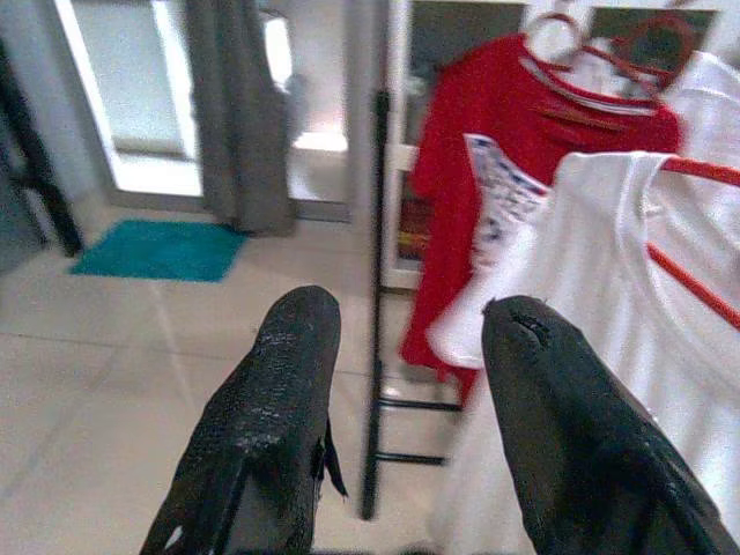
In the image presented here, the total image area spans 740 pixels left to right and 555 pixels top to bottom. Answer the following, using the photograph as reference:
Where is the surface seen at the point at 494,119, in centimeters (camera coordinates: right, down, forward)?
(16.3, -21.8, 64.1)

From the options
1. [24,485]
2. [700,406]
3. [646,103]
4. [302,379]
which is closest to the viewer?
[302,379]

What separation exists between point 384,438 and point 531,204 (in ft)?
1.979

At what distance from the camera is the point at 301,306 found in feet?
0.284

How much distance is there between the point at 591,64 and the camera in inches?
21.32

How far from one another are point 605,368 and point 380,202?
620 millimetres

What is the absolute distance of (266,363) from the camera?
0.226 feet

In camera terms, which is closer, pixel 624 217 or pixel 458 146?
pixel 624 217

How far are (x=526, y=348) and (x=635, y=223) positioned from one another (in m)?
0.270

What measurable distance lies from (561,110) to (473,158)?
0.474ft

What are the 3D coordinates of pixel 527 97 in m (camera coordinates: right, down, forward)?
(0.194, -0.231, 0.597)

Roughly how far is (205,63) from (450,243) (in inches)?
35.23

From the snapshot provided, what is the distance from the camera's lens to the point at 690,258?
0.981 ft

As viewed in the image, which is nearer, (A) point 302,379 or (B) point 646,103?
(A) point 302,379

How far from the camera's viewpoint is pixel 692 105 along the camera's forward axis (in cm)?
53.7

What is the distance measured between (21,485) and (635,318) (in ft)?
3.637

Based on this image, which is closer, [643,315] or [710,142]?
[643,315]

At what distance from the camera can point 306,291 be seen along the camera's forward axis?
95 mm

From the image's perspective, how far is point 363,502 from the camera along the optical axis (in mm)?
866

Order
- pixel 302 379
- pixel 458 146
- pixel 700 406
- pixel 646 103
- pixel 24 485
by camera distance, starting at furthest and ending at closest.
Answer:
1. pixel 24 485
2. pixel 458 146
3. pixel 646 103
4. pixel 700 406
5. pixel 302 379

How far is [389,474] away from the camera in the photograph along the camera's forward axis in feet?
3.070

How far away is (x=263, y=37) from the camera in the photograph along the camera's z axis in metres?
1.208

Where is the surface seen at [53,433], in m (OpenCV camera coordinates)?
(-0.681, 0.327, 0.994)
